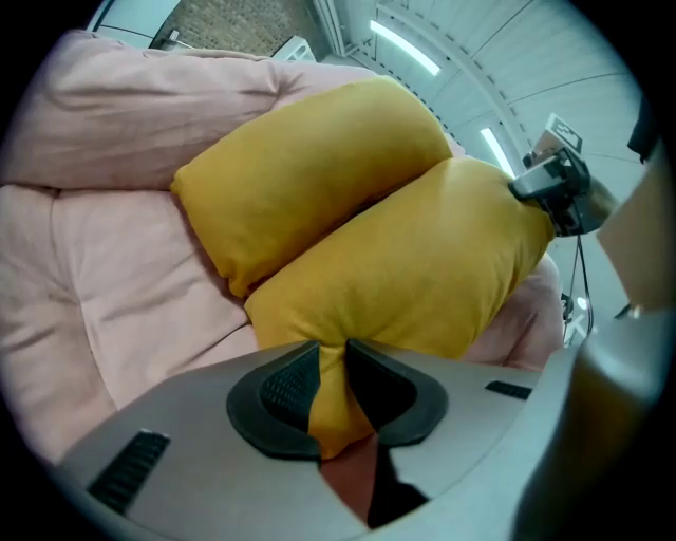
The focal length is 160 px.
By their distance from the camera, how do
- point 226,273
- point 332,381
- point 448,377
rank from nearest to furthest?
1. point 448,377
2. point 332,381
3. point 226,273

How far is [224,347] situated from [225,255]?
104mm

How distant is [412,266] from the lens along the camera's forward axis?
105 millimetres

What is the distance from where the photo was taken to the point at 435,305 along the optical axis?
0.342ft

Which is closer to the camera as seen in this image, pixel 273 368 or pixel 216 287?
pixel 273 368

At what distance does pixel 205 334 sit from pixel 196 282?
6.4 cm

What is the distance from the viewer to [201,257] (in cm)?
17.1

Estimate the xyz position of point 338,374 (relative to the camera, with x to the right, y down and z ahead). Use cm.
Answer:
(0.3, 7.7, 9.9)

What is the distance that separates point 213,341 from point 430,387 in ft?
0.66

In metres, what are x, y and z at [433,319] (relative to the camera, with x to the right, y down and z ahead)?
(0.073, 0.040, 0.103)

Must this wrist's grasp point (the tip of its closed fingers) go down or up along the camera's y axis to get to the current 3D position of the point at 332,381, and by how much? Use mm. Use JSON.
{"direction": "down", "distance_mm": 30}

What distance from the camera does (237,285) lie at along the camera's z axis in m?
0.15

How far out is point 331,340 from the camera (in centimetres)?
10.2

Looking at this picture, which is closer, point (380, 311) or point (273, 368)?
point (273, 368)

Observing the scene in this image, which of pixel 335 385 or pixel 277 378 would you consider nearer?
pixel 277 378

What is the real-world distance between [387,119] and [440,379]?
0.19 m

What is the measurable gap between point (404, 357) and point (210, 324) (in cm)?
19.6

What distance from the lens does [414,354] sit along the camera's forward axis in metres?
0.07

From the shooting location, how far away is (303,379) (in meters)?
0.08

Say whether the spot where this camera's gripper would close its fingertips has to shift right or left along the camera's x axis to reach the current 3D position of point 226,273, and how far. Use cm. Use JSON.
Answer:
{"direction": "left", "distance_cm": 11.4}

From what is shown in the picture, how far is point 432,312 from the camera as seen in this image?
0.340 ft

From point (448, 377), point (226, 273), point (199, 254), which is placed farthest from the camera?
point (199, 254)

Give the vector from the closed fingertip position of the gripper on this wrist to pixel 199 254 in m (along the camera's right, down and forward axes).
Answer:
(-0.184, -0.067, 0.060)

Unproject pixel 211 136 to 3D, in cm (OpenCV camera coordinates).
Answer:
(-16.0, -16.7, 14.1)

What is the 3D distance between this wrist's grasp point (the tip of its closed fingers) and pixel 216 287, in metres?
0.17

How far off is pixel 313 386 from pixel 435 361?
75mm

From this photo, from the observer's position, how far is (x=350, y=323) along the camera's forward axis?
0.10 metres
